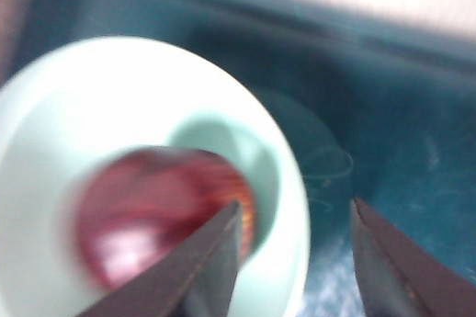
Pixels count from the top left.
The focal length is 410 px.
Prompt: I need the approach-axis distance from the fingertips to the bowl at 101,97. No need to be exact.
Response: roughly 4 centimeters

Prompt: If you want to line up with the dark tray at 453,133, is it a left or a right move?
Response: right

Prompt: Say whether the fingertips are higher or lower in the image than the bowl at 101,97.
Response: lower

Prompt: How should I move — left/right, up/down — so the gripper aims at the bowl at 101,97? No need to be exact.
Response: 7 centimeters to the left, then 2 centimeters up

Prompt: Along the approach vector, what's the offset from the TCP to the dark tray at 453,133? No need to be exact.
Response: roughly 5 centimeters

